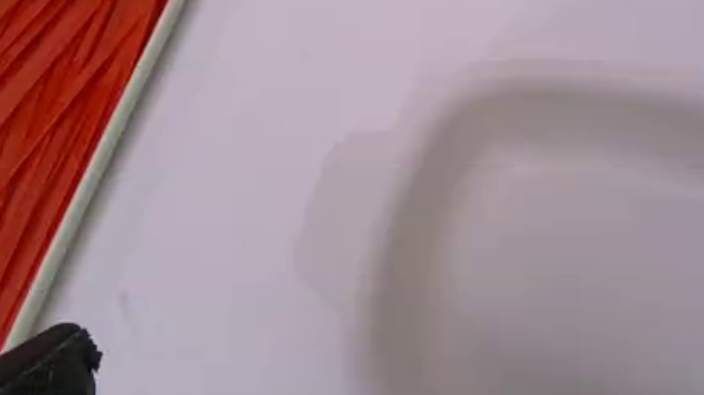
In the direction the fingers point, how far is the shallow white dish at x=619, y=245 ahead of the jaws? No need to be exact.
13 cm
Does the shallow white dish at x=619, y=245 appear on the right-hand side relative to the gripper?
yes
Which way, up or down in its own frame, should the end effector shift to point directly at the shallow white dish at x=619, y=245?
down
